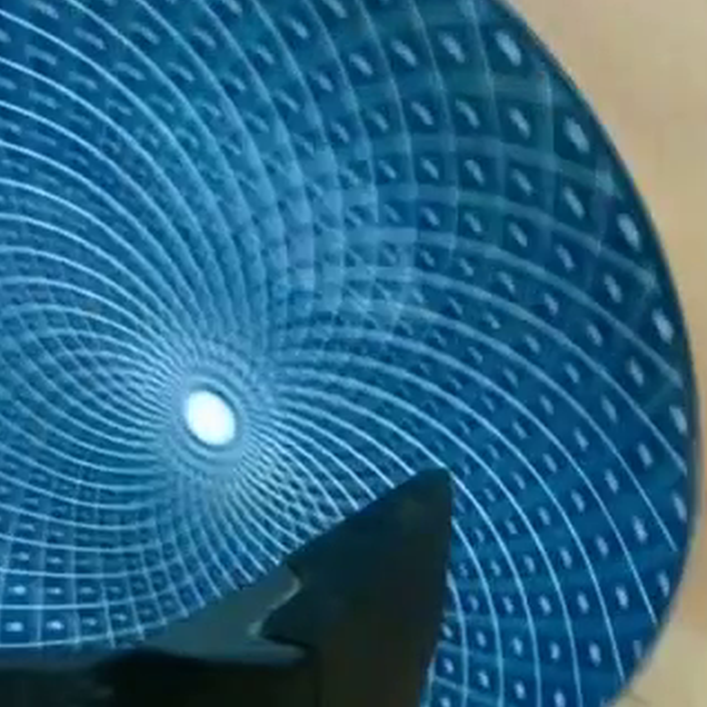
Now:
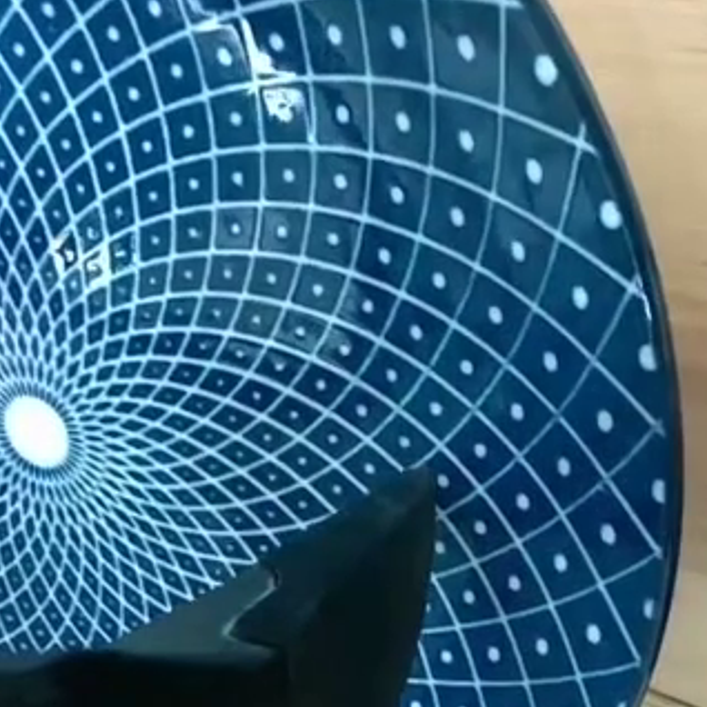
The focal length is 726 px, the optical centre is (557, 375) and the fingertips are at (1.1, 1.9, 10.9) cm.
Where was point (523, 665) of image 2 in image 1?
[537, 654]
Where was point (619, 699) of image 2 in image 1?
[603, 694]
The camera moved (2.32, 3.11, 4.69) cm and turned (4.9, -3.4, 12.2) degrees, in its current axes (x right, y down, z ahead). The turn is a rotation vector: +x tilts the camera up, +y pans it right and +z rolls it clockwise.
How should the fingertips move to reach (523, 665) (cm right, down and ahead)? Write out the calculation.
Same point in image 1: (537, 654)
Lens distortion: small
Without the rotation = (537, 654) rotated by (-4.9, 3.4, -12.2) degrees = (648, 721)
Parallax in x = 648 - 523 = 125 px
Pixels from centre = 648 - 557 = 91 px
Depth = (focal length · move right - pixels from centre · move ahead) / parallax = (726 · 2.32 - 91 · 4.69) / 125 = (1684.32 - 426.79) / 125 = 1257.53 / 125 = 10.1 cm
Right of the camera = (x - centre x) · depth / focal length = (523 - 557) · 10.1 / 726 = -0.5 cm
Down from the camera = (y - centre y) · depth / focal length = (665 - 375) · 10.1 / 726 = 4.0 cm
Offset = (right, down, depth) - fingertips = (-0.5, 4.0, 10.1) - (1.1, 1.9, 10.9) = (-1.6, 2.1, -0.8) cm
Between the fingers? maybe
